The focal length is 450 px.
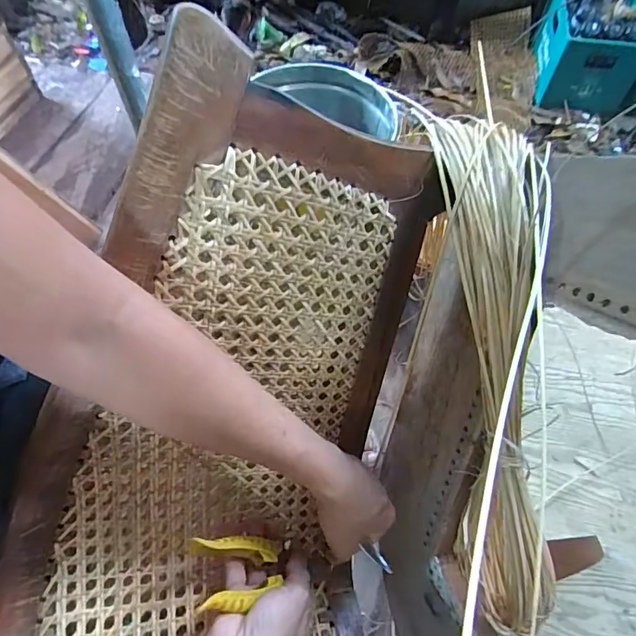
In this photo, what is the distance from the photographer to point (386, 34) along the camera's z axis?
6.072 feet

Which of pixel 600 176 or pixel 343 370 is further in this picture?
pixel 343 370

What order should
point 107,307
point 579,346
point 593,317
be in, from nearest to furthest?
point 107,307 → point 593,317 → point 579,346

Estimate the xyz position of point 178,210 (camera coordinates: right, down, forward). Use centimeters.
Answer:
(-9.8, -7.5, 31.9)

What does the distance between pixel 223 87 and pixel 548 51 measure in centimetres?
175.3

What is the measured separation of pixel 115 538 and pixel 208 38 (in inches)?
16.03

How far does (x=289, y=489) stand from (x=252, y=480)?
0.141ft

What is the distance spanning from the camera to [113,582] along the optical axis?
1.297ft

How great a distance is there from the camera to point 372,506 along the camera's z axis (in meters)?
0.402

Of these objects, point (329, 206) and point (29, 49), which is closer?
point (329, 206)

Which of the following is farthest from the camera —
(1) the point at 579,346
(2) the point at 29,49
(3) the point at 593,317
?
(2) the point at 29,49

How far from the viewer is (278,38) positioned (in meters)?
1.877

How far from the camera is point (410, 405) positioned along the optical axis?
501mm

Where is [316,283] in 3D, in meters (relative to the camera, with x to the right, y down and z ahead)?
(-0.001, -0.029, 0.384)

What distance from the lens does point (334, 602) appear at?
461 millimetres

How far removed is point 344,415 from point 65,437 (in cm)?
24.7

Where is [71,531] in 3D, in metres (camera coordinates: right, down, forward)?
(-0.210, 0.183, 0.388)

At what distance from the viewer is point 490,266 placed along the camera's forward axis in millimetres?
350

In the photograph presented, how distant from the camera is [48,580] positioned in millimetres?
384

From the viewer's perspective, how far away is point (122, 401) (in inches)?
11.65

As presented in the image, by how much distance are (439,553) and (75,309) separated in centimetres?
40.4

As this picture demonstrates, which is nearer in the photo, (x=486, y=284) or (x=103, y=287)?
(x=103, y=287)

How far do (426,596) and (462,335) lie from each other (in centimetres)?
27.2
